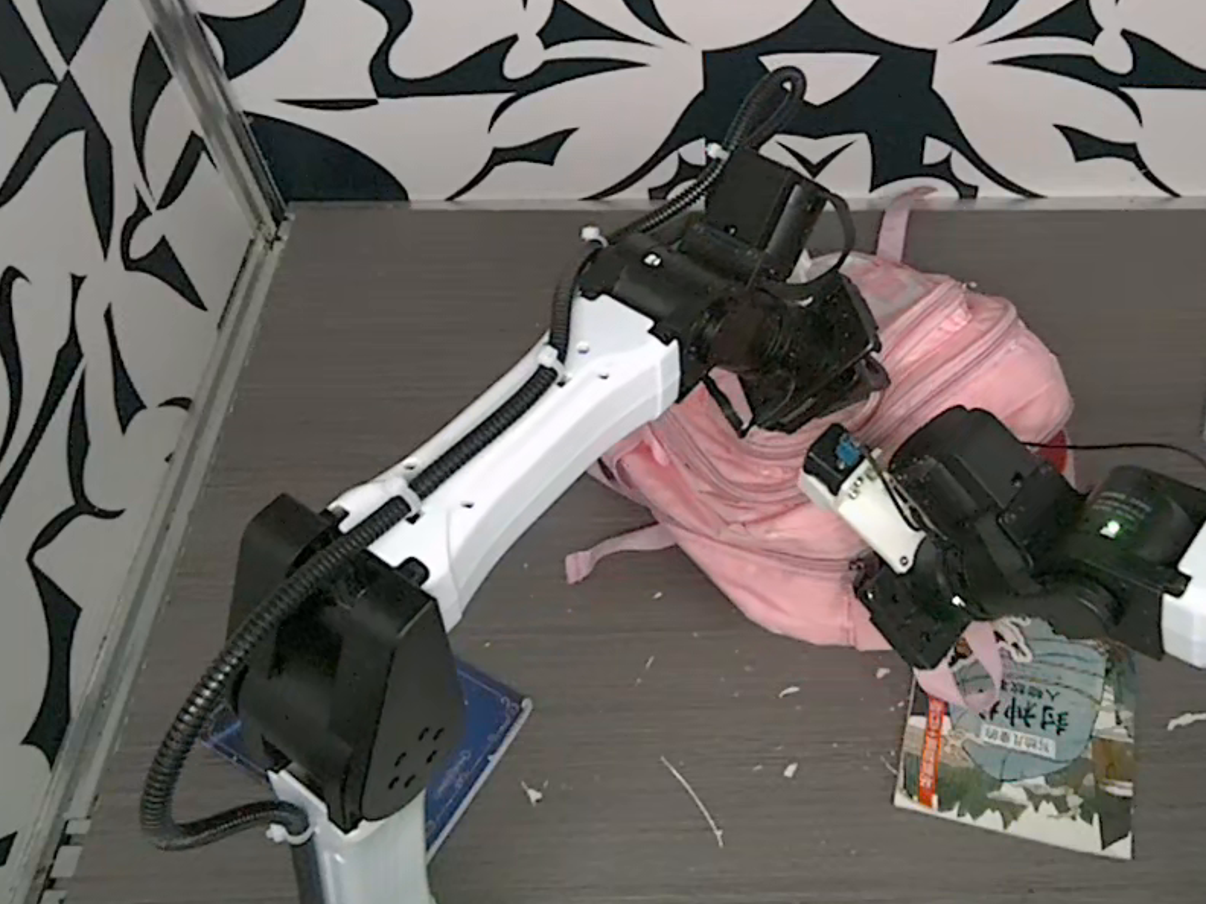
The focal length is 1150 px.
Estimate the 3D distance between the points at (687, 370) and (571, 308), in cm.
6.8
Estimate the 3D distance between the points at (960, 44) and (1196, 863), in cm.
74.8
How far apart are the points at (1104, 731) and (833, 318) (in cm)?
39.8
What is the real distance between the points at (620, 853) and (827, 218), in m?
0.488
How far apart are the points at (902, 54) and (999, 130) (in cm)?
15.7
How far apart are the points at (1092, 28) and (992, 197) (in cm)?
22.1
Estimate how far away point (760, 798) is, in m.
0.853
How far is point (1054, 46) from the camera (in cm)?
115.4
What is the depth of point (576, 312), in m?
0.585
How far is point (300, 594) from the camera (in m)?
0.438
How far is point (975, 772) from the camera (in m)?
0.860
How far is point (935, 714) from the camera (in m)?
0.880
